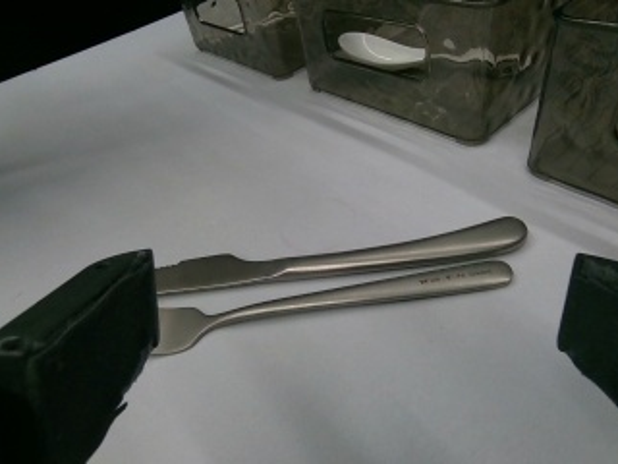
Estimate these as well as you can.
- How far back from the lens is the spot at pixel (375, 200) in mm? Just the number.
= 220
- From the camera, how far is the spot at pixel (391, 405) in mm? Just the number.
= 145
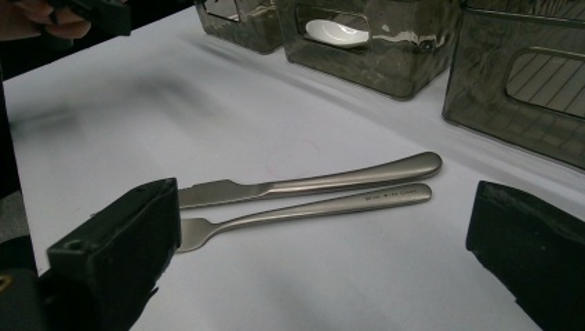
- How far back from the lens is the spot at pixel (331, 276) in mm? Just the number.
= 149
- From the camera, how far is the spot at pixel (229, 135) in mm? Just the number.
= 248
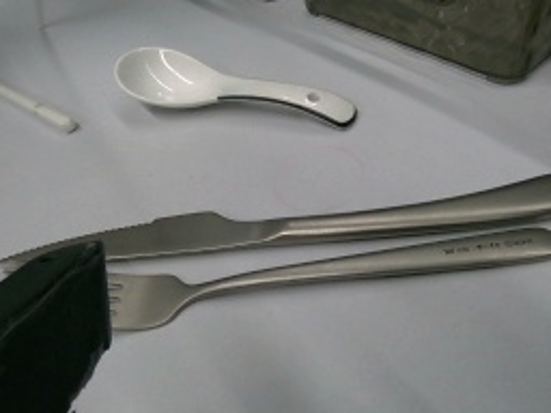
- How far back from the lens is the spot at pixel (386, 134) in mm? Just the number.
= 210
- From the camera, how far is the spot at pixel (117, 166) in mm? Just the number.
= 235
